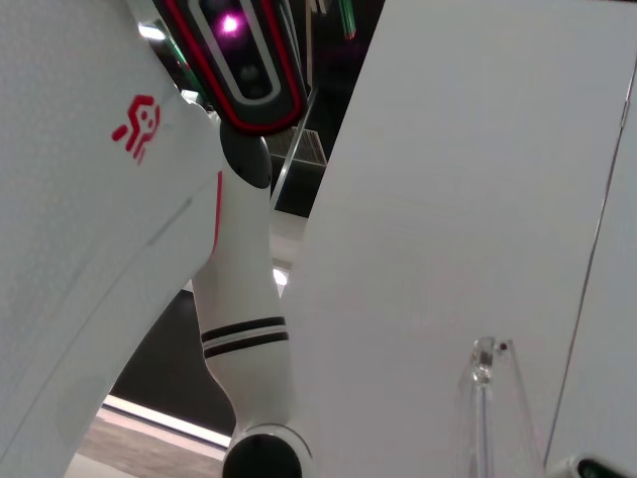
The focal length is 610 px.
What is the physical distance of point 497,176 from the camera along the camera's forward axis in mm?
836

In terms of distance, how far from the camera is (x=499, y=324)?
2.516 feet

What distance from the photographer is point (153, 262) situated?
0.336 m

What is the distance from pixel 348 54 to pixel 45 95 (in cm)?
340.4

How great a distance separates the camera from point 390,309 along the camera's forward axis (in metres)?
0.791

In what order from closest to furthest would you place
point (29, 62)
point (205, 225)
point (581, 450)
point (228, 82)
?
point (29, 62)
point (228, 82)
point (205, 225)
point (581, 450)

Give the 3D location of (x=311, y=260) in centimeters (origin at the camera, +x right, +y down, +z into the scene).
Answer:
(-1.0, 2.9, 82.9)

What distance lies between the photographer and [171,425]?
14.352 ft

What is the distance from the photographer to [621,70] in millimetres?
866

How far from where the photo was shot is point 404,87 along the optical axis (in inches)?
35.55

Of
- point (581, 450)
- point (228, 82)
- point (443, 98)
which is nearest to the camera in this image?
point (228, 82)

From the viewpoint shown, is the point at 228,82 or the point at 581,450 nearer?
the point at 228,82

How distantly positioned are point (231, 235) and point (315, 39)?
314.5cm

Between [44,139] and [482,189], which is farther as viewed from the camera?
[482,189]

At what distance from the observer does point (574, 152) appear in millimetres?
833

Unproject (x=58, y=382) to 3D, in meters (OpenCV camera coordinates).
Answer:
(-0.118, 0.065, 0.280)

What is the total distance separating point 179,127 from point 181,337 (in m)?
4.444

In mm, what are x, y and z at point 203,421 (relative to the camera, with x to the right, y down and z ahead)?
(-816, 1299, 4368)

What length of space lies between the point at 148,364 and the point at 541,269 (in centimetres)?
416.3

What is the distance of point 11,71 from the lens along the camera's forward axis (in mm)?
203

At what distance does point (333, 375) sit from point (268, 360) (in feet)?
1.066

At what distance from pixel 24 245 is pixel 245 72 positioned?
126 mm
